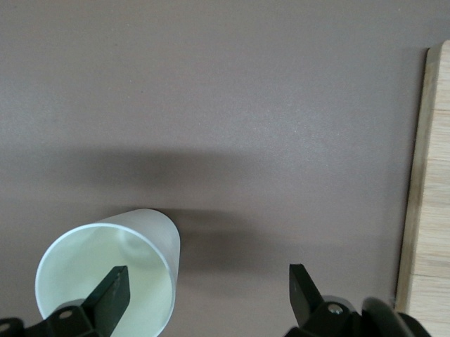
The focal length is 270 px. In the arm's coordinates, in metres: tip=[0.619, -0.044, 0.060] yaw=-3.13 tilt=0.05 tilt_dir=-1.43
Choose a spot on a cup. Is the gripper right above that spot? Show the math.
Cup: pixel (99, 260)
Where the gripper would land: (213, 235)
Offset right in the picture ≈ -0.080 m
Offset up in the picture ≈ -0.007 m
Picture right, in the arm's axes = (cos(yaw), sin(yaw)) = (cos(-3.13), sin(-3.13)) = (-1.000, -0.012)
Picture up, in the arm's axes = (-sin(yaw), cos(yaw)) = (0.012, -1.000)
Move = offset right × picture right + offset up × picture up = -0.080 × (-1.000, -0.012) + (-0.007) × (0.012, -1.000) = (0.080, 0.008) m
New position = tip + move = (0.619, -0.044) + (0.080, 0.008) = (0.699, -0.036) m
Distance to move = √(0.080² + 0.008²) = 0.080 m
Lined up (within 0.02 m)? 0.080 ≥ 0.02, so no
